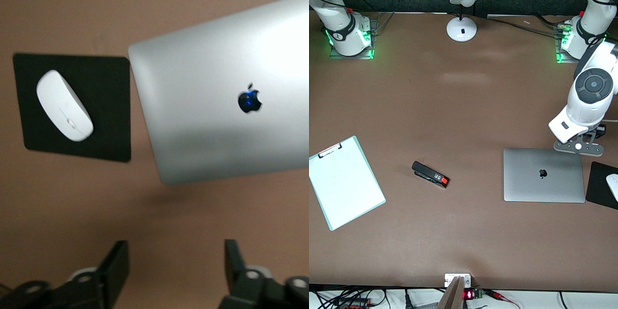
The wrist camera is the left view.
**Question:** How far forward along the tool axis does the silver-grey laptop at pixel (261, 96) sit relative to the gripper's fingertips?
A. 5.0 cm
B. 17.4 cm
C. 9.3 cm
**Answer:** B.

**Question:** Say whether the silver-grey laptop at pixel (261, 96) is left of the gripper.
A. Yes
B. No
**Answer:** B.

